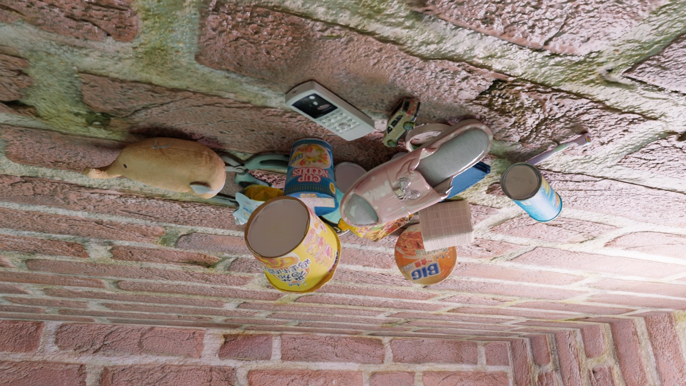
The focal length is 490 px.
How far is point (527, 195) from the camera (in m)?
0.890
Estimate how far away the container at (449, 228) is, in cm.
109.0
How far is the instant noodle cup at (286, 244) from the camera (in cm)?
77.9
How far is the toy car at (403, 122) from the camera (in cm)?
74.2
